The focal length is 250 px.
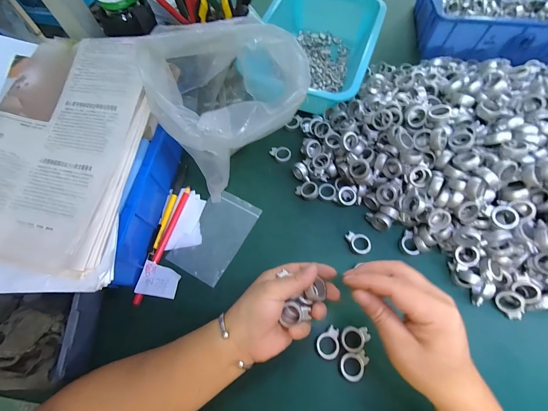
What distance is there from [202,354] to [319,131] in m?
0.337

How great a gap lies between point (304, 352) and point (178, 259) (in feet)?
0.644

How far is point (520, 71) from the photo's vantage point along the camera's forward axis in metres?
0.343

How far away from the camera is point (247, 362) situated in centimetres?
24.4

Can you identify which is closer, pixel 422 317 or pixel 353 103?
pixel 422 317

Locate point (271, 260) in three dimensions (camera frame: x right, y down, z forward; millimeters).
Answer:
(-3, 75, 342)

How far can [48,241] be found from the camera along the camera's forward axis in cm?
25.2

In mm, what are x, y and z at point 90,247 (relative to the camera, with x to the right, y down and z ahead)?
(-177, 40, 243)

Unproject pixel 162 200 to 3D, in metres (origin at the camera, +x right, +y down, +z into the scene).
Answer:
(-0.161, -0.008, 0.365)

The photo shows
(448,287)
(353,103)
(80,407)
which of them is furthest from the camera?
(353,103)

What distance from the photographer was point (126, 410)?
0.730ft

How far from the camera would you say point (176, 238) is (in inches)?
13.90

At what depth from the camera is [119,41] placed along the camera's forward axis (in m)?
0.295

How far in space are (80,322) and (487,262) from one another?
463 millimetres

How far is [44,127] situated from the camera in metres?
0.293

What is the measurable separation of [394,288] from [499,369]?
0.218 meters

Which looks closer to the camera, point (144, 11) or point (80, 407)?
point (80, 407)

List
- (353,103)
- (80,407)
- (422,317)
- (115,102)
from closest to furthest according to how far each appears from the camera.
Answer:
(422,317)
(80,407)
(115,102)
(353,103)

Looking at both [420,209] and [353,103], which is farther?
[353,103]

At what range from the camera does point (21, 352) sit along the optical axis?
250 millimetres

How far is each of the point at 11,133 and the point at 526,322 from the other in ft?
2.089

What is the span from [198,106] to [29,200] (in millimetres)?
234

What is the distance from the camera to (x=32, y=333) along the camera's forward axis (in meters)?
0.254
